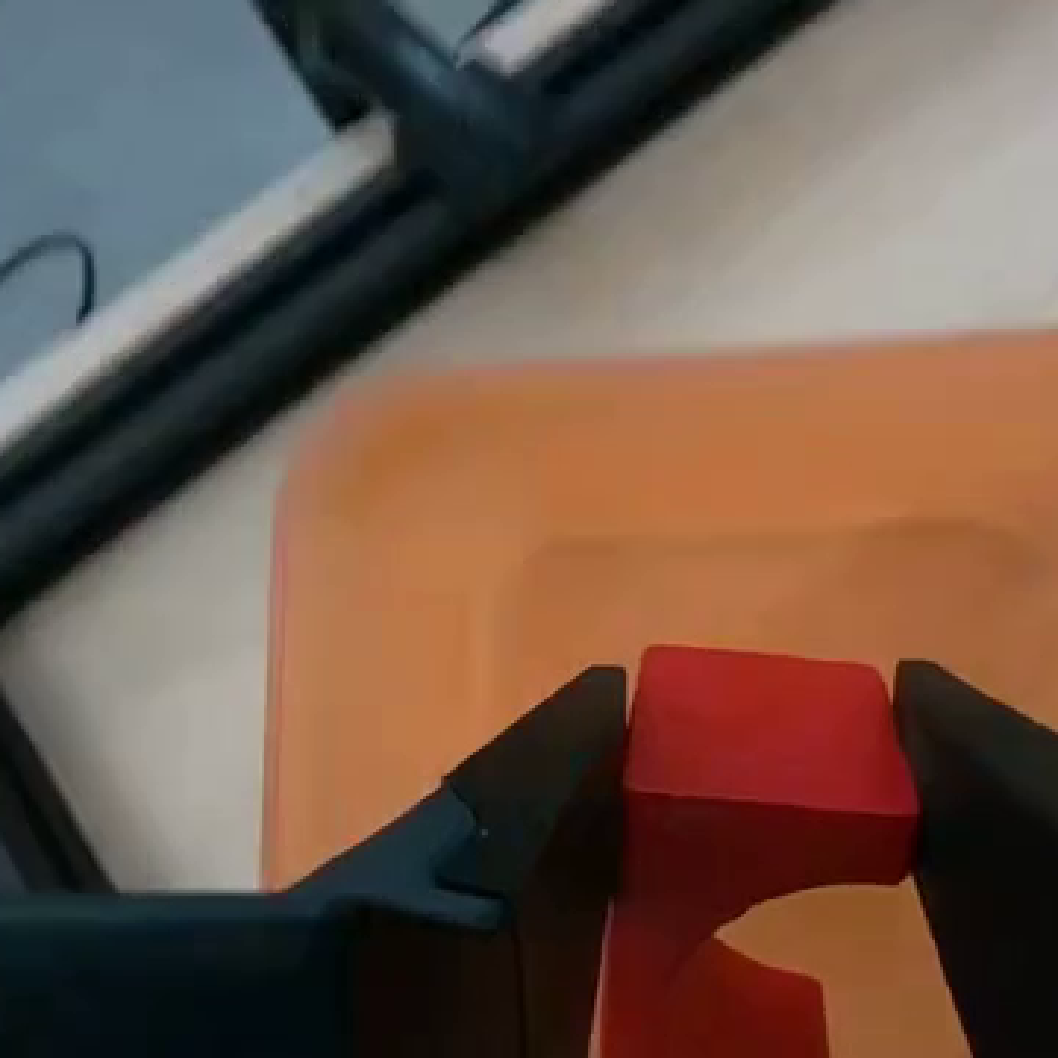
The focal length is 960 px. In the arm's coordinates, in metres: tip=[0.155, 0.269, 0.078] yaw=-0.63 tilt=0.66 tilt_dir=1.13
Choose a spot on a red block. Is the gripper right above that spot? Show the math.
Red block: at (771, 803)
Spot straight below the gripper: (760, 704)
Error right in the image: about 0.002 m
Error up in the image: about -0.012 m
Image right, in the arm's axes = (cos(yaw), sin(yaw)) = (cos(-0.63), sin(-0.63)) = (0.808, -0.589)
Image up, in the arm's axes = (-sin(yaw), cos(yaw)) = (0.589, 0.808)
Move = error right * image right + error up * image up = 0.002 * (0.808, -0.589) + (-0.012) * (0.589, 0.808) = (-0.005, -0.011) m
Goal = tip + move = (0.155, 0.269) + (-0.005, -0.011) = (0.150, 0.258) m
Length of the move = sqrt((-0.005)^2 + (-0.011)^2) = 0.012 m
Lined up (within 0.02 m)? 0.012 < 0.02, so yes
